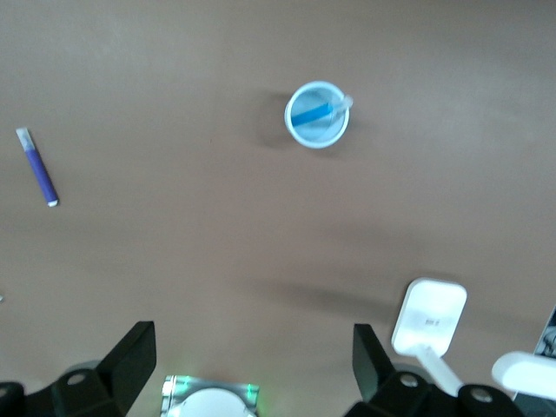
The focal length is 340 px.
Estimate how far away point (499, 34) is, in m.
0.555
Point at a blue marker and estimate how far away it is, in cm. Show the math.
Pixel: (36, 162)
Edge pixels: (21, 128), (55, 205)
Size in the image = √((55 - 21)² + (205 - 128)²) = 84 px
Actual size ≈ 13.5 cm
Distance = focal length · actual size / size in the image = 340 · 13.5 / 84 = 54.6 cm
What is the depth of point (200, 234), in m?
0.617
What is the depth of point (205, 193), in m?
0.597
